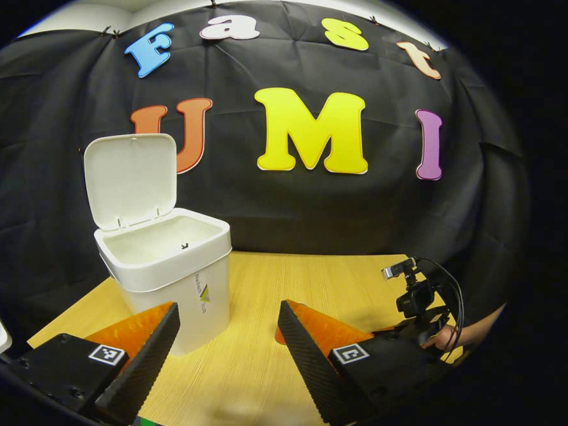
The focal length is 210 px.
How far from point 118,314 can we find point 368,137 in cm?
88.9

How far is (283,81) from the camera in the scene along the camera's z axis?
513 millimetres

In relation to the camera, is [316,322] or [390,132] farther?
[390,132]

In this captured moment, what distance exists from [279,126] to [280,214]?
29.9 cm

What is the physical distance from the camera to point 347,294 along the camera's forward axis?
1.685 feet

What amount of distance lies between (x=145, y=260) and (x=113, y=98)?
0.723 m

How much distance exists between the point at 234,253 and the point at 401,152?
2.295ft

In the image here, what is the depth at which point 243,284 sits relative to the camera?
1.758ft

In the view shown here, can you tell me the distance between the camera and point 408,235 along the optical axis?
26.98 inches

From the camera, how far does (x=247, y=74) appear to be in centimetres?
50.3

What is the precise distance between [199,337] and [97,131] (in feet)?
2.783

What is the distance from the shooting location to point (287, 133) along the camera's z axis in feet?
1.820

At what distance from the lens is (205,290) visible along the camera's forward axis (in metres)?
0.281

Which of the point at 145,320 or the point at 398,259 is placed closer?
the point at 145,320

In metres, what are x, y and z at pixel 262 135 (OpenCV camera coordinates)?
(-0.051, -0.254, 0.555)

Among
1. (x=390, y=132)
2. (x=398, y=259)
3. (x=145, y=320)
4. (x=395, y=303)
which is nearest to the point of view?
(x=145, y=320)

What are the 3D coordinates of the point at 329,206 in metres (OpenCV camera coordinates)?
(0.141, -0.024, 0.628)

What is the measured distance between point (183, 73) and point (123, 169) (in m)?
0.514

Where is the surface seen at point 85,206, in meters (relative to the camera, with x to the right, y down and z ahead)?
(-0.780, -0.039, 0.539)

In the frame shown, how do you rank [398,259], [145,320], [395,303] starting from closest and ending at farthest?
[145,320], [395,303], [398,259]

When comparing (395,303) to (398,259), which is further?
(398,259)

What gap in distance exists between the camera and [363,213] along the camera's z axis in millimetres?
642

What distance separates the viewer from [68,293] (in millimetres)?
444
